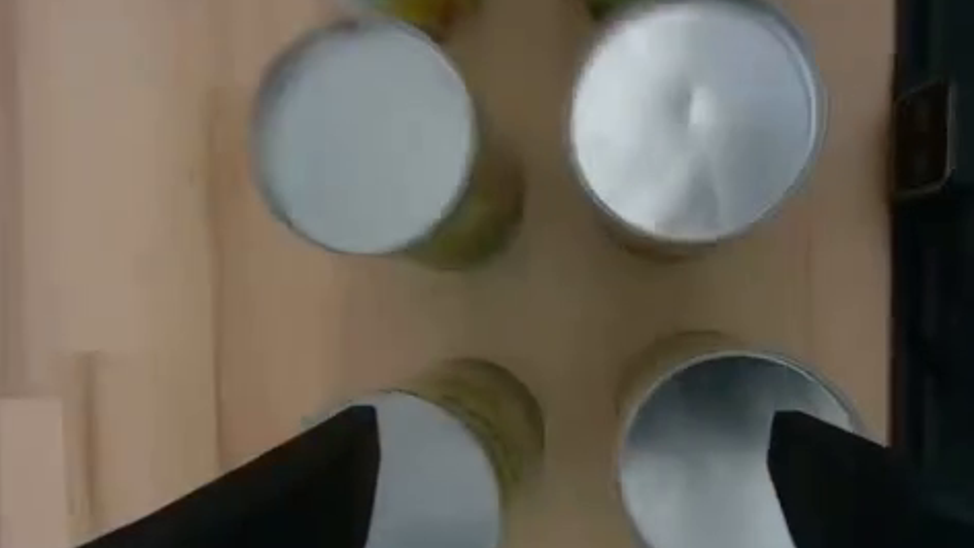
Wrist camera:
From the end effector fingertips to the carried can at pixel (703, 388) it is 7.5 cm.
